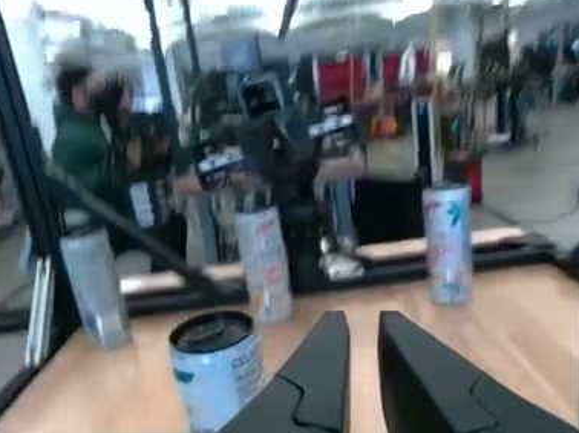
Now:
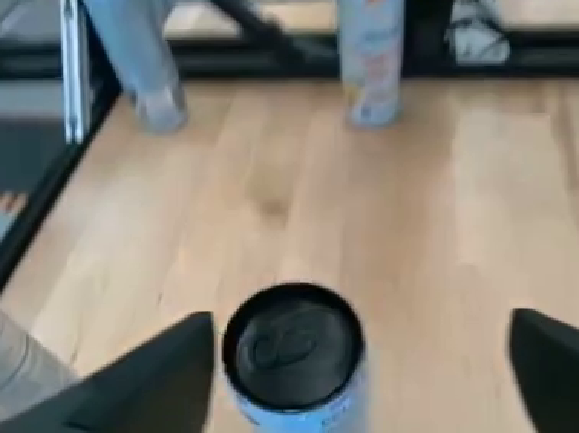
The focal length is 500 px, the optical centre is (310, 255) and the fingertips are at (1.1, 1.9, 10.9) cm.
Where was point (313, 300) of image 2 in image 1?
[224, 316]
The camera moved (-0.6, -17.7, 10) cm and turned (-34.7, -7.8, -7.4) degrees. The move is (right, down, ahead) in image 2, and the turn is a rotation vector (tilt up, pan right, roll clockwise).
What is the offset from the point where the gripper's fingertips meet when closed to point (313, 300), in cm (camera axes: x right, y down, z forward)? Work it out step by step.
In image 1: (224, 316)
Lens distortion: small
With the camera's turn undone = (224, 316) rotated by (34.7, 7.8, 7.4) degrees = (302, -15)
Disparity in y = -15 - 300 = -315 px
Pixels from centre = -15 - 255 = -270 px
Depth = (focal length × move down - pixels from centre × move ahead) / disparity = (500 × (-17.7) - (-270) × 10) / (-315) = (-8850 - (-2700)) / (-315) = -6150 / (-315) = 19.5 cm
Right of the camera = (x - centre x) × depth / focal length = (313 - 310) × 19.5 / 500 = 0.1 cm
Down from the camera = (y - centre y) × depth / focal length = (300 - 255) × 19.5 / 500 = 1.8 cm
From the fingertips = (right, down, depth) - fingertips = (0.1, 1.8, 19.5) - (1.1, 1.9, 10.9) = (-1.0, -0.1, 8.6) cm
Between the fingers? no
